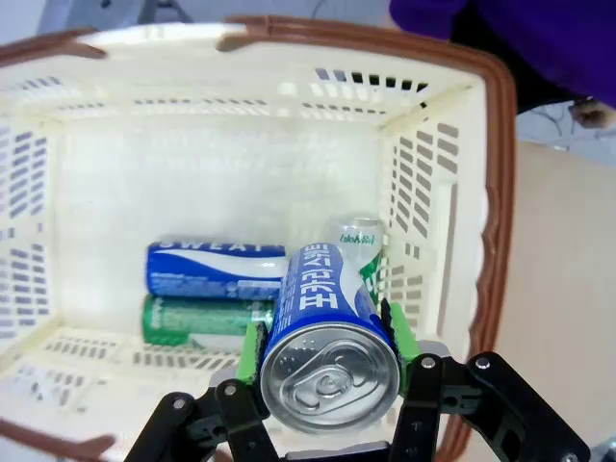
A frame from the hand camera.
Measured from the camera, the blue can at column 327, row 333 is 11.2 cm away.
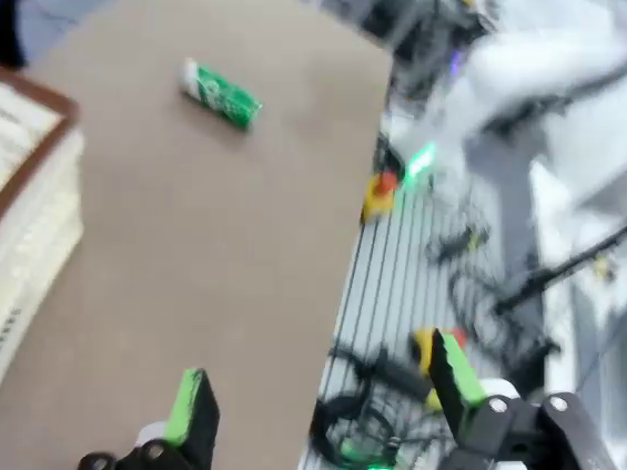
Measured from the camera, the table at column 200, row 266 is 47.5 cm away.
